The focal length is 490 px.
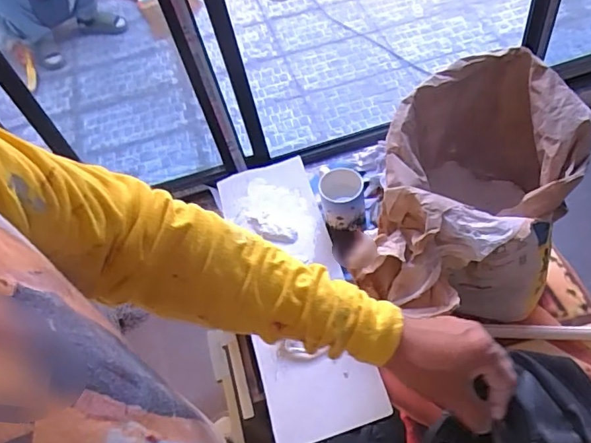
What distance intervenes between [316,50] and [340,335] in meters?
2.240

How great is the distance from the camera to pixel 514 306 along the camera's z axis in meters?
0.724

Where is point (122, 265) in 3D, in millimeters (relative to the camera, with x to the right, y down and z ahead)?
(-125, 33, 380)

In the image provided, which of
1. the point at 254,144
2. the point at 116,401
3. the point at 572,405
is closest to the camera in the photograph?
the point at 116,401

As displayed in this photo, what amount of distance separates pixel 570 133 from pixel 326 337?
1.461ft

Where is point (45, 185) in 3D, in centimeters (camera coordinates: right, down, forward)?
(-14.6, -2.0, 31.5)

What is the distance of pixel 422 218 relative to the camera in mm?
582

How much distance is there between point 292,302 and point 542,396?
31.6cm

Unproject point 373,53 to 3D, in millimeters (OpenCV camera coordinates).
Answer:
(393, -816, 2426)

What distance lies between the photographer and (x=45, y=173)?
31.9cm

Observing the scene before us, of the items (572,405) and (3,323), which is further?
(572,405)

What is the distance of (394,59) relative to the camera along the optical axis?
2.363 metres

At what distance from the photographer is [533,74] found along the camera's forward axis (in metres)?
0.664

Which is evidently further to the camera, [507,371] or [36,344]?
[507,371]

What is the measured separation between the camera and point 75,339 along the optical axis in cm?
27.1

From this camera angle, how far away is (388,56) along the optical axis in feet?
7.891

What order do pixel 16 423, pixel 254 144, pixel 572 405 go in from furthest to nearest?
pixel 254 144 > pixel 572 405 > pixel 16 423

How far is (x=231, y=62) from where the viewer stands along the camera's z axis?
159.1cm

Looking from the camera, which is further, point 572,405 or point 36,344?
point 572,405

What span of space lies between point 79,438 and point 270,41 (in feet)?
8.333

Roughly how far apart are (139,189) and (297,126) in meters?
1.793

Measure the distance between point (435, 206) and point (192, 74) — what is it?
119.1 centimetres

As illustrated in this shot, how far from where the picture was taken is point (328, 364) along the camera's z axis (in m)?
0.796
